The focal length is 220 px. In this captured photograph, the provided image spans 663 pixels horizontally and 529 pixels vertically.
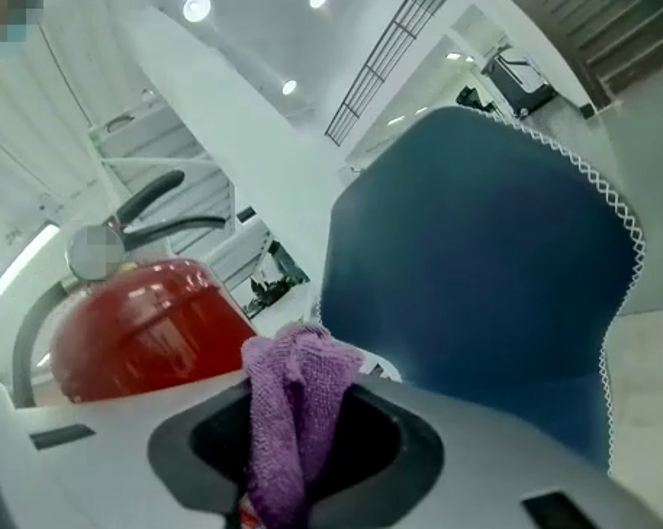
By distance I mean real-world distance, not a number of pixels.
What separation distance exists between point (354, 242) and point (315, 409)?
0.817ft

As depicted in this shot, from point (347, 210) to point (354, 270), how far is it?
87mm

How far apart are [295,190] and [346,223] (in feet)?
1.438

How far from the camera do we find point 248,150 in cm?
65.3

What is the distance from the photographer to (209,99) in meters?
0.613

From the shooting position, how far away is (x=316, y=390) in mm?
76

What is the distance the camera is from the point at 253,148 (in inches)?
25.85

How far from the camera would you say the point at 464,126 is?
0.620ft

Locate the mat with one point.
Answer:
(482, 277)

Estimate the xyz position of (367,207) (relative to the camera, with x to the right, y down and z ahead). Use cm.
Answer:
(4.9, -7.5, 28.9)

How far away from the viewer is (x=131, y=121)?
2.239 ft

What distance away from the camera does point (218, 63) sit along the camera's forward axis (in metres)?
0.627

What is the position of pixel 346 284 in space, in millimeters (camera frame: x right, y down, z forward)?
(21, 30, 321)

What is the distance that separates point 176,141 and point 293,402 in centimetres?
153.3

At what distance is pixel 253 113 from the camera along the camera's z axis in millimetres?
661

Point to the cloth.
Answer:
(290, 415)

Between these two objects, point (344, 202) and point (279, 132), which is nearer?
point (344, 202)
